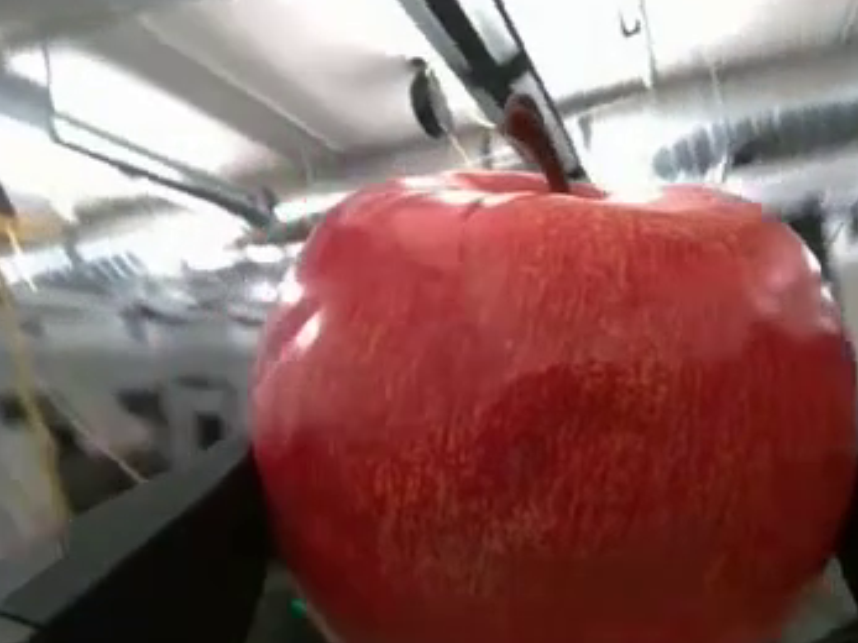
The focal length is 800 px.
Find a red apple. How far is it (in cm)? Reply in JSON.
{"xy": [555, 396], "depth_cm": 7.8}
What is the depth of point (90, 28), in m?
3.214
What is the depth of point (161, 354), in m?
4.721
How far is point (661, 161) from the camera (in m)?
4.560
